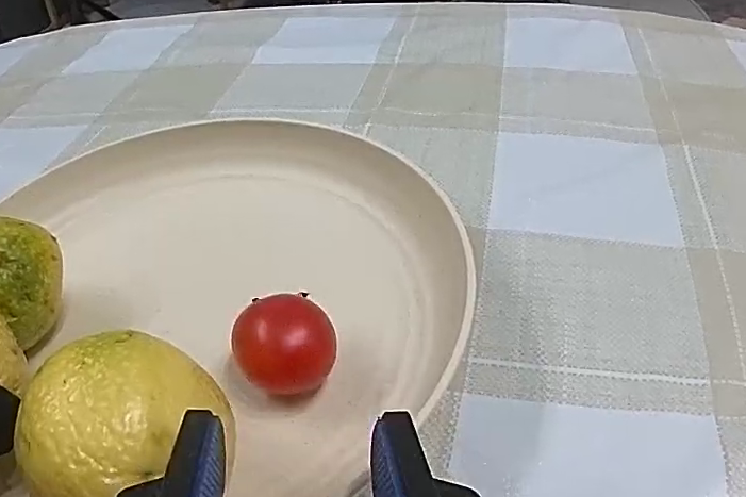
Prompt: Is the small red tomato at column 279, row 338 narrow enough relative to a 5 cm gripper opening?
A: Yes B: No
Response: A

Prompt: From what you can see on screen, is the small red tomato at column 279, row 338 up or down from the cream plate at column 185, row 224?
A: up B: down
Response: B

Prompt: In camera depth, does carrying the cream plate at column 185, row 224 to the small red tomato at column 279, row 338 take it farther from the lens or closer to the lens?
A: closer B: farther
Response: A

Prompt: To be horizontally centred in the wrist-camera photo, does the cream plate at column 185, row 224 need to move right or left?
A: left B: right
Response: B

